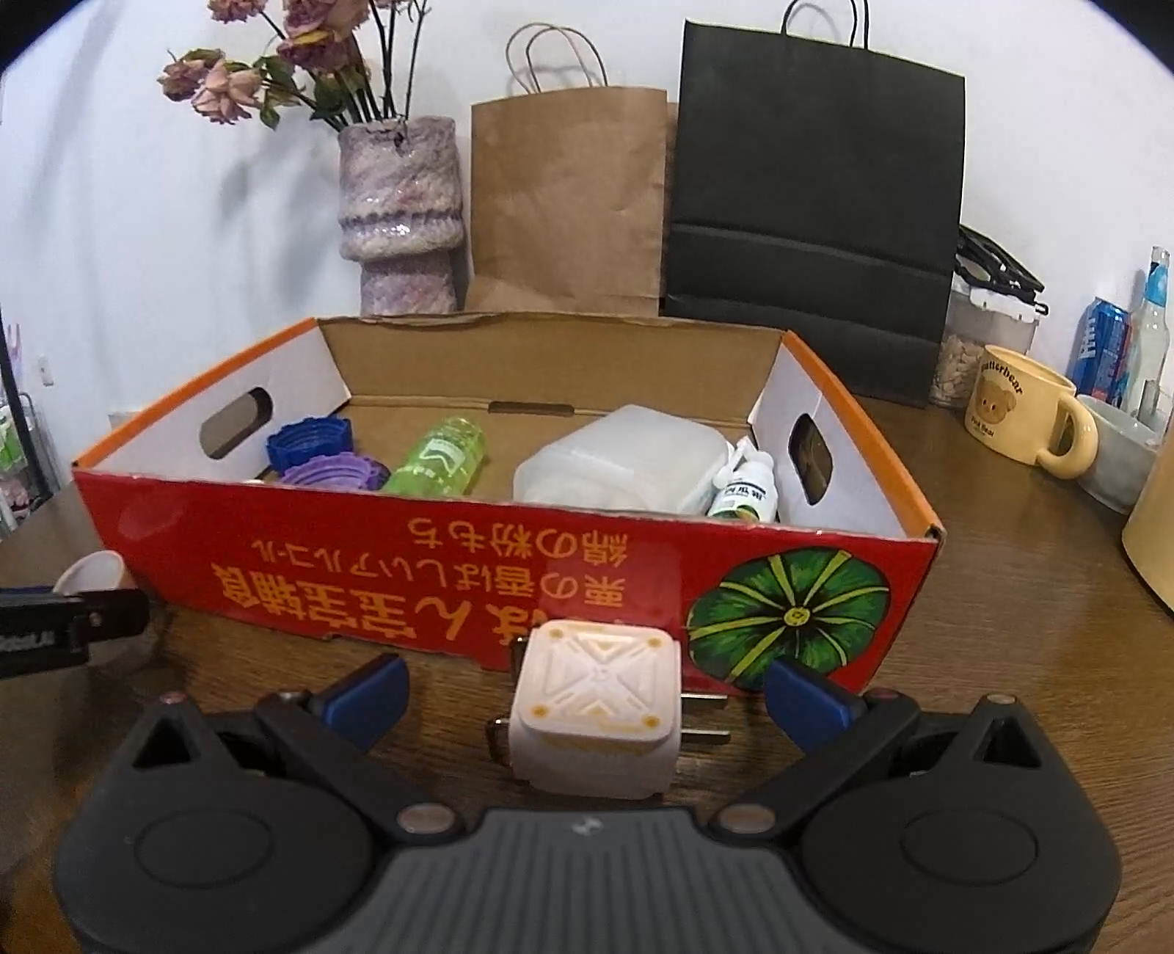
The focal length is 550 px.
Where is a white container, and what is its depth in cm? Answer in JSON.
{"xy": [631, 456], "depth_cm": 21.8}
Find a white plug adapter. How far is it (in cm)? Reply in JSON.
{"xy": [594, 709], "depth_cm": 13.3}
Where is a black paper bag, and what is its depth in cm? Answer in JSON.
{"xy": [811, 177], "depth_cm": 36.0}
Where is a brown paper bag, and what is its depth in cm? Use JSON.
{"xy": [568, 199], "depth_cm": 45.6}
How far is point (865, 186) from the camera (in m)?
0.35
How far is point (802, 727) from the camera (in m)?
0.11
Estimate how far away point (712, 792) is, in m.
0.14
